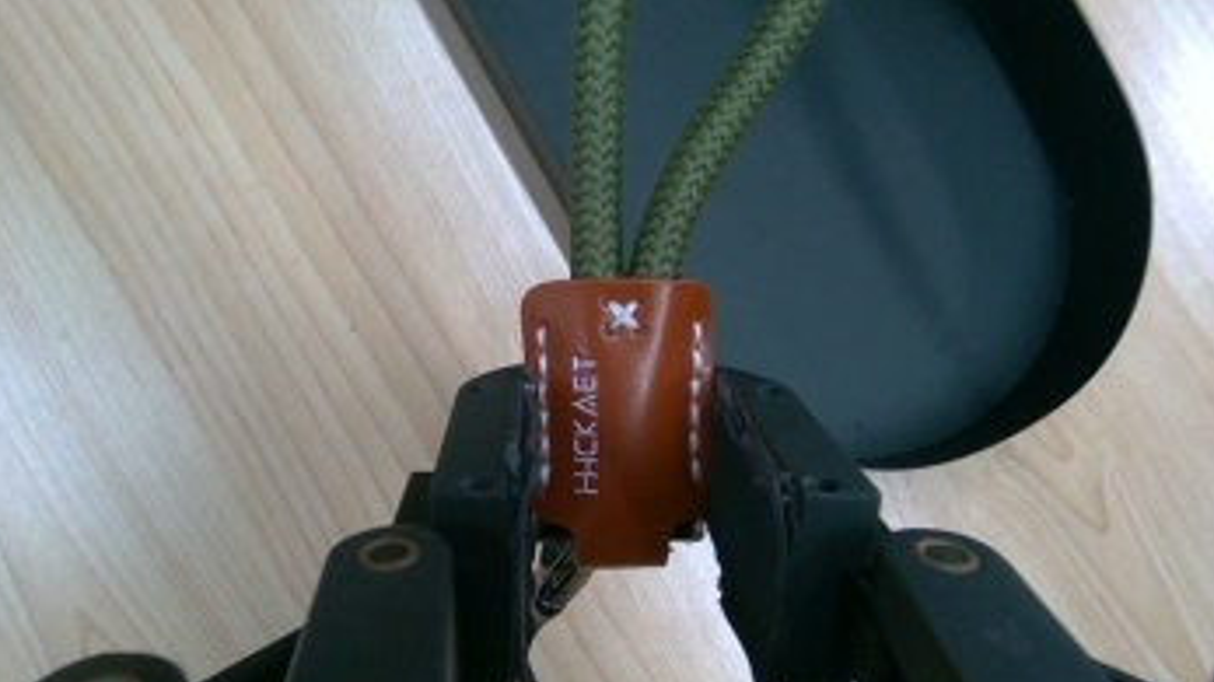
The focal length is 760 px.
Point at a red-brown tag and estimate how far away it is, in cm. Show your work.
Pixel: (613, 334)
Endpoints: (617, 281), (617, 564)
Size in the image = 564 - 281 = 283 px
Real size ≈ 3.6 cm
Depth = focal length · real size / size in the image = 760 · 3.6 / 283 = 9.7 cm
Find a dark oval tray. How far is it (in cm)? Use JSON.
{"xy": [918, 253], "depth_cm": 24.0}
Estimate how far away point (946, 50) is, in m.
0.245
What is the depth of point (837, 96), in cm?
24.2
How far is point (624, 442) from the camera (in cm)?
9.5
